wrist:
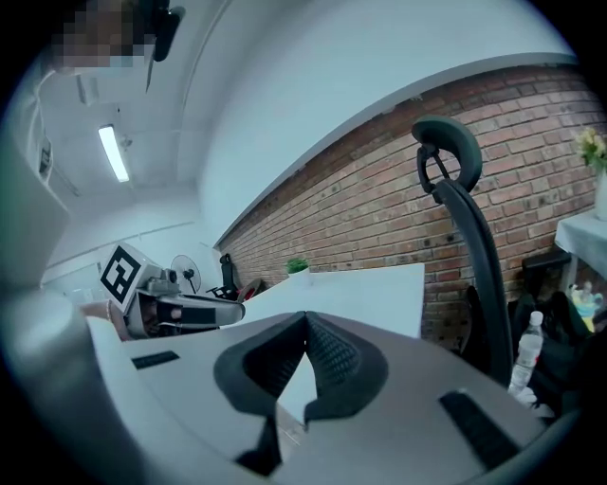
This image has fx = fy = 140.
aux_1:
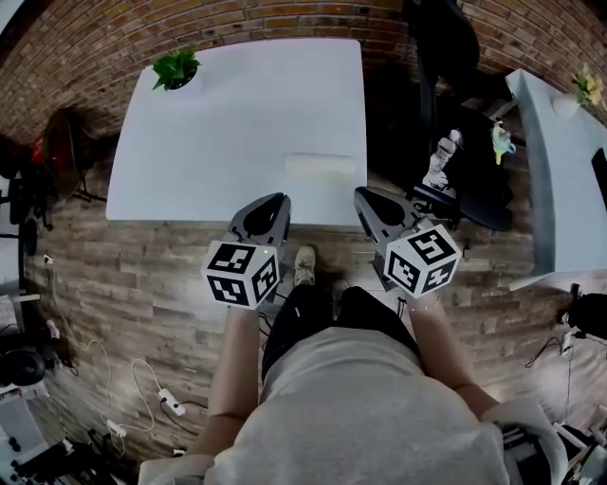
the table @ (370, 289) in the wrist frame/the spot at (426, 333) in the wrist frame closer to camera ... table @ (370, 289) in the wrist frame
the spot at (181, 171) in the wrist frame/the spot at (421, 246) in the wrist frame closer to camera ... spot at (421, 246) in the wrist frame
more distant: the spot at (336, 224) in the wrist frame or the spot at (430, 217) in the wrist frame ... spot at (336, 224) in the wrist frame
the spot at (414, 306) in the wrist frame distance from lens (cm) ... 29
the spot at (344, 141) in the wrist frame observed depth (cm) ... 68
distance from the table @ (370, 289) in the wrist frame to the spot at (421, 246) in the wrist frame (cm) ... 37
